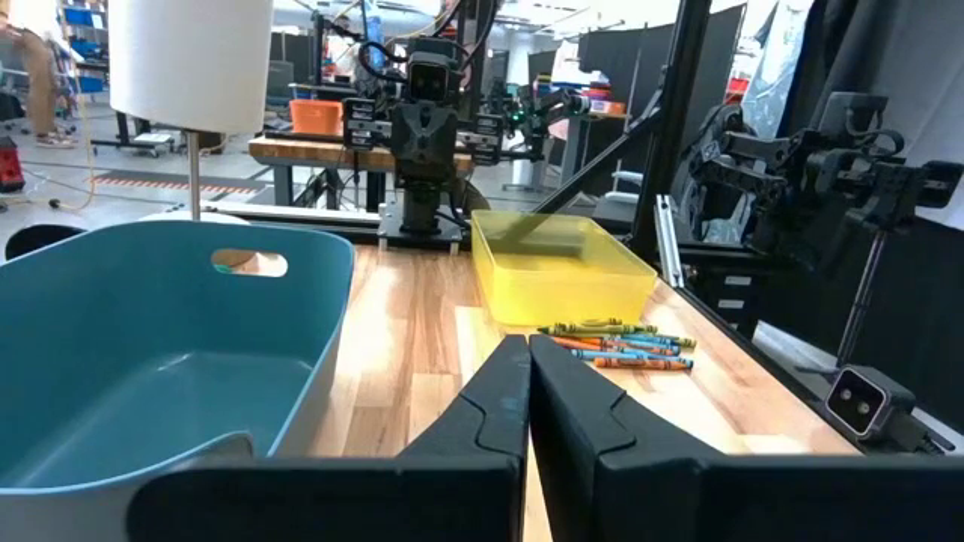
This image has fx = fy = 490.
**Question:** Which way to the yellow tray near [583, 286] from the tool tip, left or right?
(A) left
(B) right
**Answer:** B

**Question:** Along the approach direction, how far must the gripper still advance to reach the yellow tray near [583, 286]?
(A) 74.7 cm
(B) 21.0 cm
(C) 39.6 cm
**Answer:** C

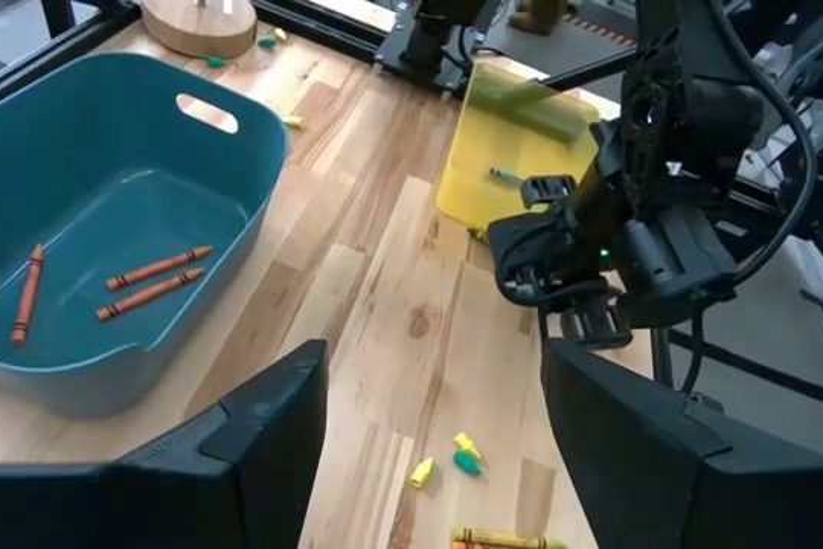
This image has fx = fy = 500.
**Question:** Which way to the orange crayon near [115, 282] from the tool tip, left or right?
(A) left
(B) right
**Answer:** A

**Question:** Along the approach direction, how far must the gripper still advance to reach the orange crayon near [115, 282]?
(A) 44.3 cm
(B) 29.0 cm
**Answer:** B

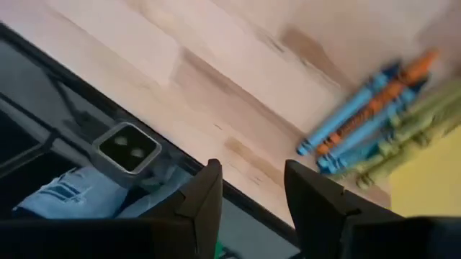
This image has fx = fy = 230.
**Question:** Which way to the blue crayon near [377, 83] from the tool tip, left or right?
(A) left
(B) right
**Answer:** B

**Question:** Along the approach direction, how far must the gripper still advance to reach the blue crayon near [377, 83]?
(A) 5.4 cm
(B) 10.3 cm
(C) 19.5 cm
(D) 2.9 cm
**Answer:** A

